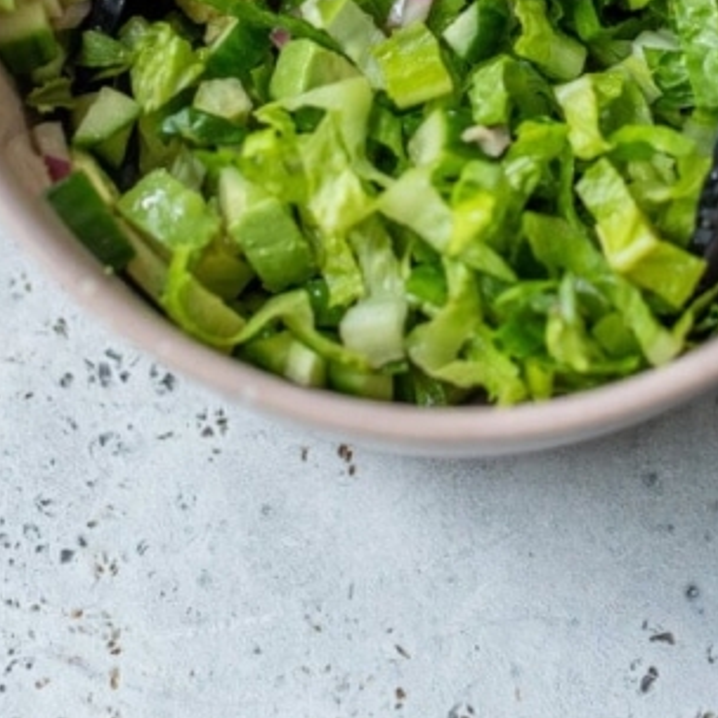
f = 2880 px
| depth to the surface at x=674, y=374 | 56 centimeters |
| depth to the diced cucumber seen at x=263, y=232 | 59 centimeters |
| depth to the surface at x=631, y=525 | 64 centimeters |
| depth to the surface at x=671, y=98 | 61 centimeters |
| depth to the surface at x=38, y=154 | 61 centimeters |
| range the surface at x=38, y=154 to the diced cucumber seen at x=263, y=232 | 5 centimeters |
